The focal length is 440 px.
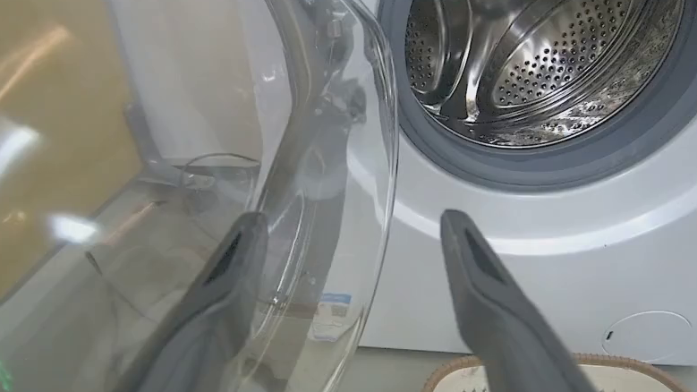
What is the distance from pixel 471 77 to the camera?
814mm

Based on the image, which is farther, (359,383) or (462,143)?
(359,383)

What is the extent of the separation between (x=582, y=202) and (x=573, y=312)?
0.558ft

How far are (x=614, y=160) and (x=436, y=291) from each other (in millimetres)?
271

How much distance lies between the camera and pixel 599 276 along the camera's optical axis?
533 millimetres

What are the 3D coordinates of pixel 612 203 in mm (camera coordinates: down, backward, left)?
(9, -493, -304)

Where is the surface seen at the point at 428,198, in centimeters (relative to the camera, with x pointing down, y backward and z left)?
(0.4, -53.1, -9.6)

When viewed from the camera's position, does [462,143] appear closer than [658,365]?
Yes

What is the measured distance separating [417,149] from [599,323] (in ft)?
1.17

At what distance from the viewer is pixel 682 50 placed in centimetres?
41.8

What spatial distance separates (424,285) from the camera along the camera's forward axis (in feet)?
1.92

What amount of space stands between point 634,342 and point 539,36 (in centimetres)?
52.0

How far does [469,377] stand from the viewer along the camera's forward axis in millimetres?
514

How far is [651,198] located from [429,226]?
254 mm

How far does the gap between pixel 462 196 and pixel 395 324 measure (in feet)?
0.76

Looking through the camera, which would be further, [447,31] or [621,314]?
[447,31]

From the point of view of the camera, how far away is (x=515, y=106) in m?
0.83

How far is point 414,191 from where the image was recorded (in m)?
0.53

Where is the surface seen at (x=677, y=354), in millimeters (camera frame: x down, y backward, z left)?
(226, -591, -467)

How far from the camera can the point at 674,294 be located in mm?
530

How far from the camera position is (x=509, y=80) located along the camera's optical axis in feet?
2.65
